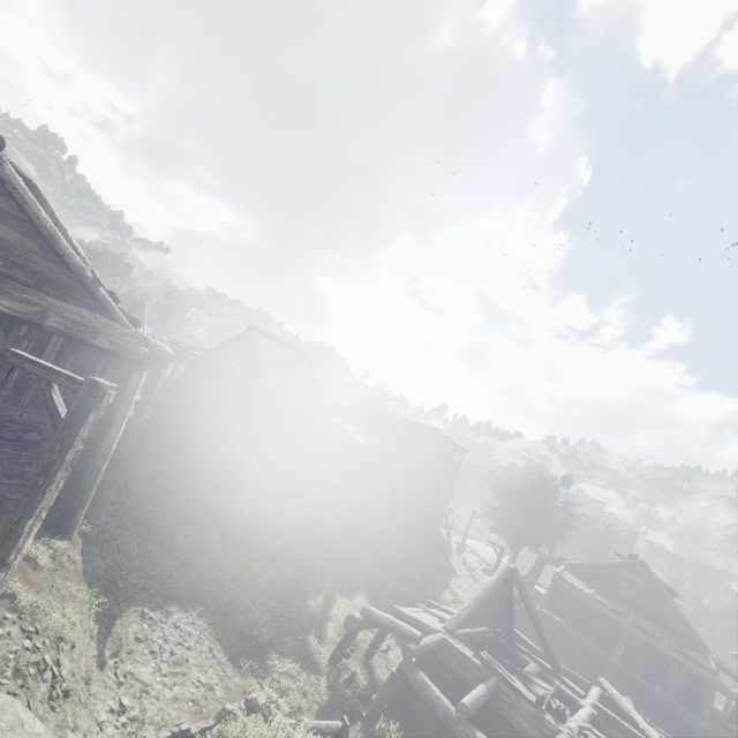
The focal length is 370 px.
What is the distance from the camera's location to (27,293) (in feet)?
29.9

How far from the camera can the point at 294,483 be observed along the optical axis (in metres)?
23.4

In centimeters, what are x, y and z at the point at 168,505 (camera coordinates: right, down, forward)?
(-911, 622, 1680)

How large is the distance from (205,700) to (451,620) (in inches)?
362

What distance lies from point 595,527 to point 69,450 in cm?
8154

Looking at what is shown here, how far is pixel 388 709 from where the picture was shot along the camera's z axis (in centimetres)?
1322

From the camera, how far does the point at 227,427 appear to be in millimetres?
20828

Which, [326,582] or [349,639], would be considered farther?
[326,582]

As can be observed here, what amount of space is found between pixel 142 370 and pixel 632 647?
33133mm

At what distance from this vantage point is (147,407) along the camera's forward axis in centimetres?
1595

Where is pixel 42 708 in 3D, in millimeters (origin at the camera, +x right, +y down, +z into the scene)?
(-5669, 5889, 6398)

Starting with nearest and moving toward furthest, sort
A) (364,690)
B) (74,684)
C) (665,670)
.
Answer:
(74,684), (364,690), (665,670)

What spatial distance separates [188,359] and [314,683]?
57.5 ft

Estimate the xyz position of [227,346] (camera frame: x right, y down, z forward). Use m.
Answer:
(-9.62, -1.53, 25.12)

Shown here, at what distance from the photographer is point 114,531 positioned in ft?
41.4

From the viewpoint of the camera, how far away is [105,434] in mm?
10625

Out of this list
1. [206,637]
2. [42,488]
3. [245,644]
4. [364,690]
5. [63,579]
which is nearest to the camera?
[42,488]

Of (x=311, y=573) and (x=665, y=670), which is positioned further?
(x=665, y=670)

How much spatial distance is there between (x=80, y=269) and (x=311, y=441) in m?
16.3

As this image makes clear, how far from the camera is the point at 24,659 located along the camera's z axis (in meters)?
6.52

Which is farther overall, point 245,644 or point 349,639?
point 349,639

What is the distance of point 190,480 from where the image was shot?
1955 centimetres

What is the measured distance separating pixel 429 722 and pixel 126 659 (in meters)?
10.3
